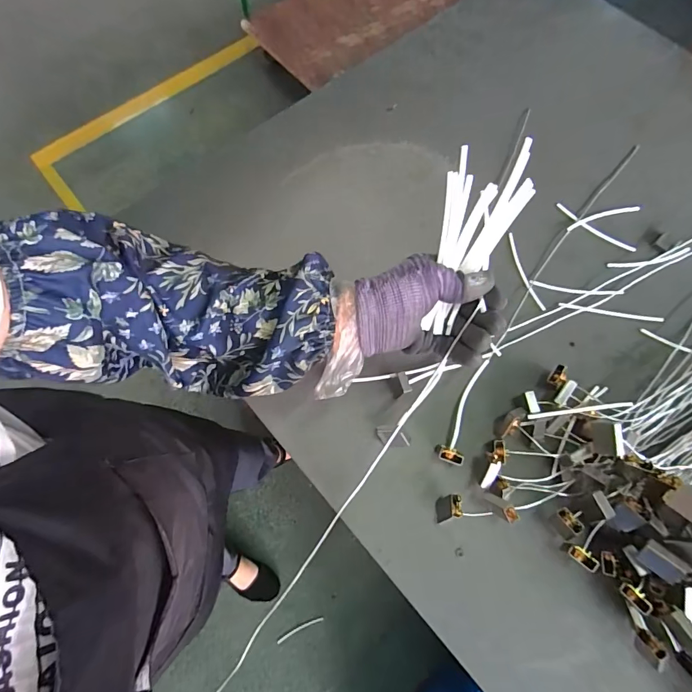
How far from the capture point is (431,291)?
1.062ft

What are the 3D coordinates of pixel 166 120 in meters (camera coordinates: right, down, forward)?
(-0.795, -0.997, 1.813)

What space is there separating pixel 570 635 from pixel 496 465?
0.189m

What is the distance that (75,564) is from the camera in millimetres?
206

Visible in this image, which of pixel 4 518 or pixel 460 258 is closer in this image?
pixel 4 518

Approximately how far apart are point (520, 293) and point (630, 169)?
29.9 centimetres

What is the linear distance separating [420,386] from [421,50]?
0.608 meters

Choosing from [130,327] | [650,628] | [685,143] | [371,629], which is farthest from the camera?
[371,629]

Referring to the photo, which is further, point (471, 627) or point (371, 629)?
point (371, 629)

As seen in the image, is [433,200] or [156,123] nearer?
[433,200]

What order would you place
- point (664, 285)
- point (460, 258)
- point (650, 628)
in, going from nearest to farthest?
point (460, 258)
point (650, 628)
point (664, 285)

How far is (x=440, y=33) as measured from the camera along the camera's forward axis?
2.399ft

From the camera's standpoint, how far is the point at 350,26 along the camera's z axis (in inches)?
67.48

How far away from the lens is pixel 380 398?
0.524 meters

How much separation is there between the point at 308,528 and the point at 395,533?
709mm

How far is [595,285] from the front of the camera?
57.1 cm

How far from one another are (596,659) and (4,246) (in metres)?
0.626

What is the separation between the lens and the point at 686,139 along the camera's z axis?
664mm

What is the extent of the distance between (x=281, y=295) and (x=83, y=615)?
8.76 inches

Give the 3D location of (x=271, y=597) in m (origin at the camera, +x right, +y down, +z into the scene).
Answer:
(-0.190, 0.642, 1.044)

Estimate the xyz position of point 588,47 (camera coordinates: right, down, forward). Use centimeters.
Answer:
(44.6, -55.0, 75.5)

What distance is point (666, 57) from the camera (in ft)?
2.441

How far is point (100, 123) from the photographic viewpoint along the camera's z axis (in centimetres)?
181.9
